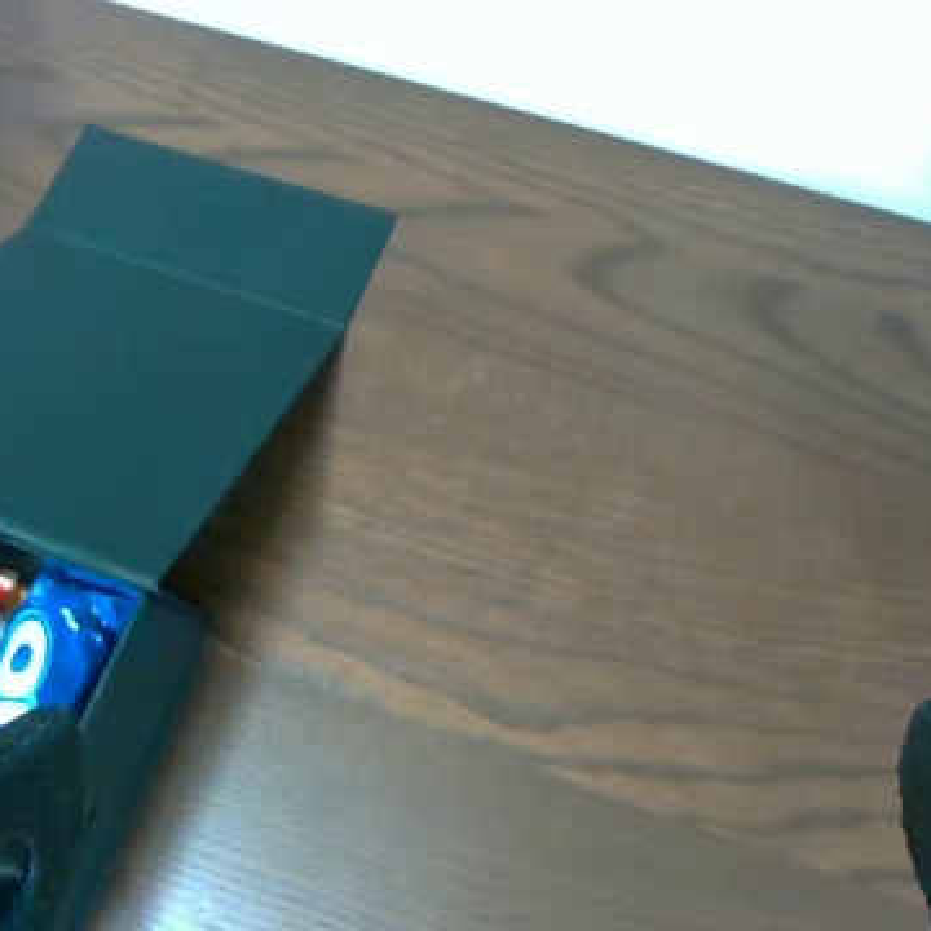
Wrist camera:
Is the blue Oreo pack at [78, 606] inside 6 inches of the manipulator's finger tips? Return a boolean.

false

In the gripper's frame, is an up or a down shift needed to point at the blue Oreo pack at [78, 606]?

down

